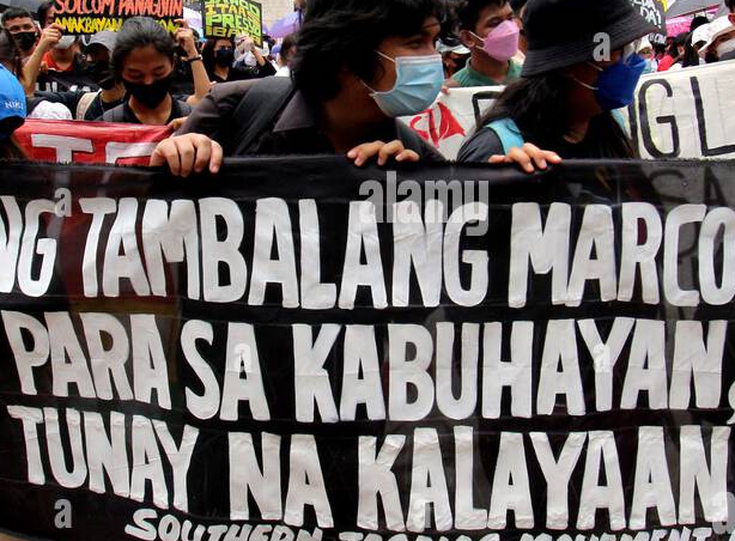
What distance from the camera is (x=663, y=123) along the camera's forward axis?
383cm

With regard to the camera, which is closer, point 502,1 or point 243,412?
point 243,412

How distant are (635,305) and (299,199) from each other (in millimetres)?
883

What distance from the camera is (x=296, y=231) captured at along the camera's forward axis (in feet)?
6.69

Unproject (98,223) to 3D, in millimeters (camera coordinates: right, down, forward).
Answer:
(-684, -123, 2133)

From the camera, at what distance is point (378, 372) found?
2.04m

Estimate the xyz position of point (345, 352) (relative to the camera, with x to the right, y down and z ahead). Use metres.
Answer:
(-0.05, 0.20, 2.04)

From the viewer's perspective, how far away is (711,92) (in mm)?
3810

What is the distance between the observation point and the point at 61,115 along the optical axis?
159 inches

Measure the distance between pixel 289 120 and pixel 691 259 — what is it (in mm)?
1109

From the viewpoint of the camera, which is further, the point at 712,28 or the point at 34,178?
the point at 712,28

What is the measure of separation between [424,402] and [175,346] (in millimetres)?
653

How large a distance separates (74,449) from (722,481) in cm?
169

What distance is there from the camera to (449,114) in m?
4.13

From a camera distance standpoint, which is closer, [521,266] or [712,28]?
[521,266]

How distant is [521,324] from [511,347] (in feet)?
0.20

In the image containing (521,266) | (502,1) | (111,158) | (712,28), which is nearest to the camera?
(521,266)

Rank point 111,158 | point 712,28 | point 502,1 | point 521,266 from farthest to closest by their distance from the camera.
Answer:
point 712,28, point 502,1, point 111,158, point 521,266

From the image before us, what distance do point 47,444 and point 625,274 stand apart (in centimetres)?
158

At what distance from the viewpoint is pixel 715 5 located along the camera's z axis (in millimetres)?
11351

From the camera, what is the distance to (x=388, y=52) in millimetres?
2107

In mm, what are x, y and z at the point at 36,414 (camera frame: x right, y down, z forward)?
(-870, 380, 2220)

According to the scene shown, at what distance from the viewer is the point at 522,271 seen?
200cm
